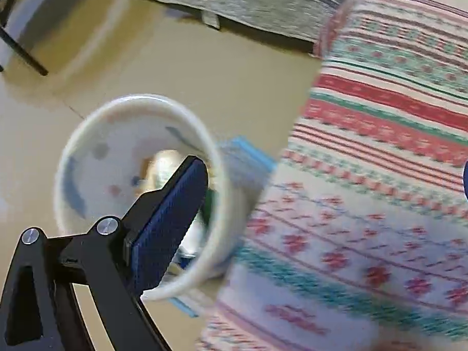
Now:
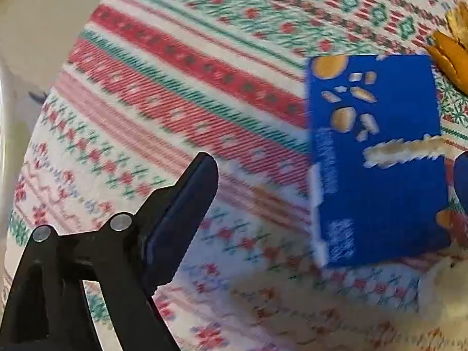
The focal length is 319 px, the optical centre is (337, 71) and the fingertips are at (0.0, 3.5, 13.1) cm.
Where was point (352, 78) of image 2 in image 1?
out of view
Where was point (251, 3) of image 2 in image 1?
[449, 71]
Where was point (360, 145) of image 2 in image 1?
out of view
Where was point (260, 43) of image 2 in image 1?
[463, 95]
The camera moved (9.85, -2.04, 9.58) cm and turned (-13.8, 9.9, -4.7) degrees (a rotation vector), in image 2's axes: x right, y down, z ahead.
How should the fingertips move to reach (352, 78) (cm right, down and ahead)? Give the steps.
Same point in image 1: out of view, so can't triangulate
Depth by eye ≈ 13.7 cm
Right of the camera = (x - centre x) × depth / focal length = (352 - 337) × 13.7 / 319 = 0.6 cm
Down from the camera = (y - centre y) × depth / focal length = (78 - 71) × 13.7 / 319 = 0.3 cm
Offset = (right, down, depth) - fingertips = (0.6, 0.3, 13.7) - (0.0, 3.5, 13.1) = (0.6, -3.2, 0.6) cm
If I closed now, would that point be between the fingertips? no
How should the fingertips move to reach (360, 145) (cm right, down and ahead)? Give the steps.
Same point in image 1: out of view, so can't triangulate
Depth by eye ≈ 12.8 cm
Right of the camera = (x - centre x) × depth / focal length = (360 - 337) × 12.8 / 319 = 0.9 cm
Down from the camera = (y - centre y) × depth / focal length = (145 - 71) × 12.8 / 319 = 3.0 cm
Offset = (right, down, depth) - fingertips = (0.9, 3.0, 12.8) - (0.0, 3.5, 13.1) = (0.9, -0.5, -0.3) cm
If I closed now, would that point be between the fingertips? yes
